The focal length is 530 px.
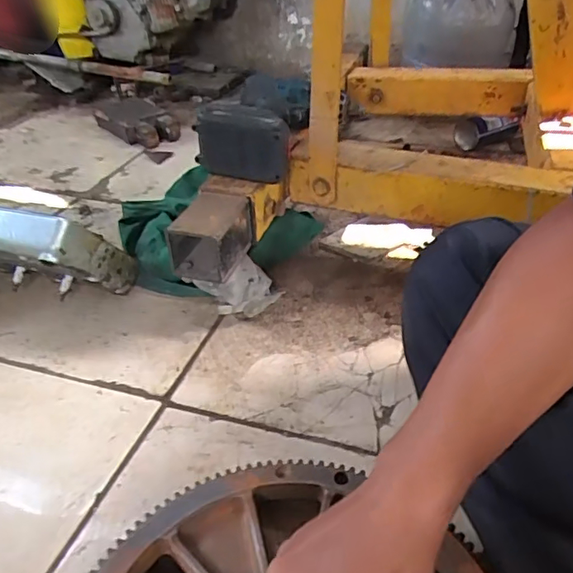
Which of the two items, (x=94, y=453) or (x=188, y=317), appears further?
(x=188, y=317)

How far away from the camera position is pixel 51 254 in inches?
23.16

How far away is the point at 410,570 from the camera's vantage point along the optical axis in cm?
28.7

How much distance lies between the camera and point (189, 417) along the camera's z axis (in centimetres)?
56.8

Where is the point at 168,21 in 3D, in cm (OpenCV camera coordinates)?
(-28.1, -62.9, 126.5)

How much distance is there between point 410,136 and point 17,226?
86.9cm

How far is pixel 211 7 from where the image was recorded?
1313 millimetres

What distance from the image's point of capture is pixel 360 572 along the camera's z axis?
283 mm

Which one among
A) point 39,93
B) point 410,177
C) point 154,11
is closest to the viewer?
point 410,177

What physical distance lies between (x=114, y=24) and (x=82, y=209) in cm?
56.3

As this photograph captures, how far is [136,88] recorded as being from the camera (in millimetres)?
1383

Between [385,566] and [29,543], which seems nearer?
[385,566]

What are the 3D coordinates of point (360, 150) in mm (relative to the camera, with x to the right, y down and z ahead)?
(98, -179, 697)

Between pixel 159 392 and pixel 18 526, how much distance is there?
0.612 ft

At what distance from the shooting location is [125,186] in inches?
40.63

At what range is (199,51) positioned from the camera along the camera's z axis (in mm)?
1456

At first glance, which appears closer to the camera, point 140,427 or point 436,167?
point 140,427

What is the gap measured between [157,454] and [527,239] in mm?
395

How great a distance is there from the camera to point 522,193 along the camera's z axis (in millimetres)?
611

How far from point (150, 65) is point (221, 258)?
975mm

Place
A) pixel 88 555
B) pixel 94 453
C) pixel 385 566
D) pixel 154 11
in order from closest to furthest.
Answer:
pixel 385 566 < pixel 88 555 < pixel 94 453 < pixel 154 11

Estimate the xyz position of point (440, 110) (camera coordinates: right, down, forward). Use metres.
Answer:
(0.301, -0.344, 1.027)

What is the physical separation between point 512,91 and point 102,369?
33.55 inches
